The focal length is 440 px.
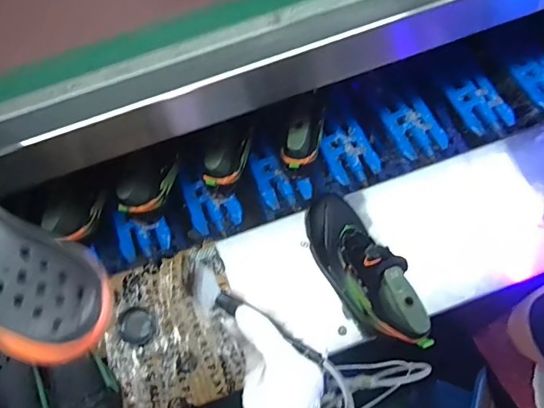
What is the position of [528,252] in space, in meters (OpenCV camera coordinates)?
(0.799, 0.153, 1.477)

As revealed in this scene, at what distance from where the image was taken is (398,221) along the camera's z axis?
5.647ft

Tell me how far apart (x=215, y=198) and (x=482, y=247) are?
1125 mm

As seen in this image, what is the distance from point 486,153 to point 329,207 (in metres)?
1.02

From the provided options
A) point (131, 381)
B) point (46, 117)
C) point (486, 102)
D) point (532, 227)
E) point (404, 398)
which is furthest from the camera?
point (532, 227)

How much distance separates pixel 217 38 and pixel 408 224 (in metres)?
1.40

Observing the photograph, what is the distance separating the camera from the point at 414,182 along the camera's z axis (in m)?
1.68

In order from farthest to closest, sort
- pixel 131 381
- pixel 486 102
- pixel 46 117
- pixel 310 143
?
pixel 486 102 → pixel 310 143 → pixel 131 381 → pixel 46 117

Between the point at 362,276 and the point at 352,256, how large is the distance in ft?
0.14

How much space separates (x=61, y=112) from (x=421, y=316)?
50.6 centimetres

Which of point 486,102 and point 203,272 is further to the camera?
point 486,102

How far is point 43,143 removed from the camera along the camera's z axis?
0.41 m

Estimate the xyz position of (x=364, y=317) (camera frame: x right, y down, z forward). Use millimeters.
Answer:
(137, 172, 684)

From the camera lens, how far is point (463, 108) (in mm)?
894

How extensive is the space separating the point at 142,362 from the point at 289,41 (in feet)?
1.74

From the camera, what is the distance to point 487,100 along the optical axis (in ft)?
2.95

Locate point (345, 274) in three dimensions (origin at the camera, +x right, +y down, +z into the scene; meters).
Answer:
(0.110, 0.108, 0.691)

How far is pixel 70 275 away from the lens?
0.33 meters

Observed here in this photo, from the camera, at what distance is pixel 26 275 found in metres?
0.32

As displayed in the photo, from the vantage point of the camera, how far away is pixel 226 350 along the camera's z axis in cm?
68.5

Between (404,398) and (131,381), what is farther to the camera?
(404,398)

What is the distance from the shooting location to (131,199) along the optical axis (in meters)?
0.69

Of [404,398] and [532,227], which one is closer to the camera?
[404,398]
